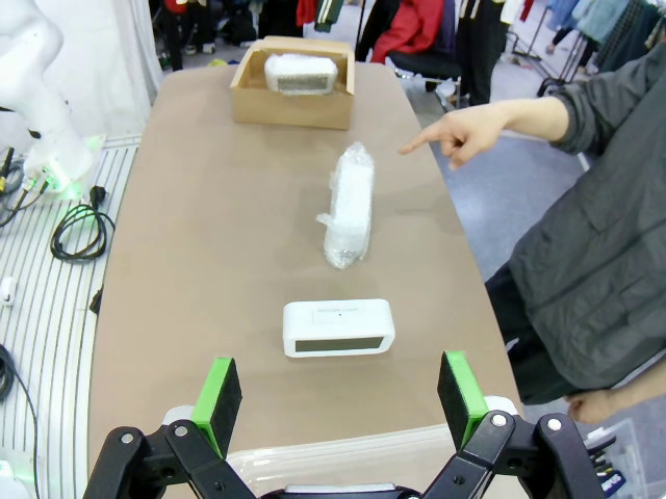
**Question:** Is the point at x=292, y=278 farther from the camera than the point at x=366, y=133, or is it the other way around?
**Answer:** The farther one is the point at x=366, y=133.

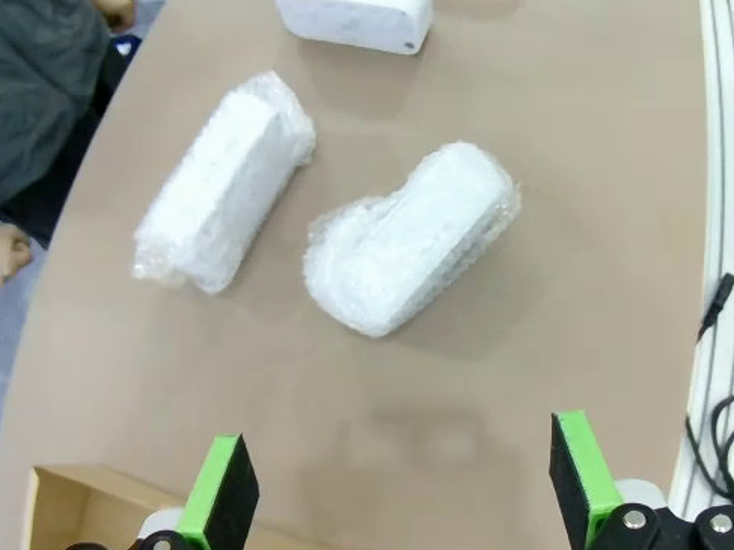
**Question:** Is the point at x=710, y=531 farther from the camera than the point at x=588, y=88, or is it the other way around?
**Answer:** The farther one is the point at x=588, y=88.

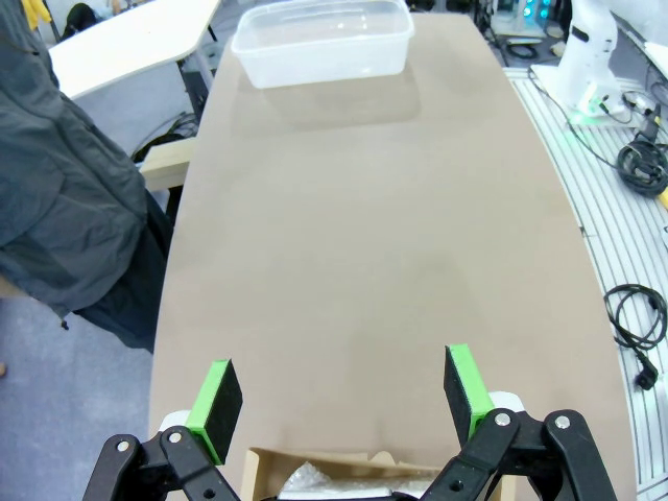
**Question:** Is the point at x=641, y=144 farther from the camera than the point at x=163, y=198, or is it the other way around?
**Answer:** The farther one is the point at x=163, y=198.

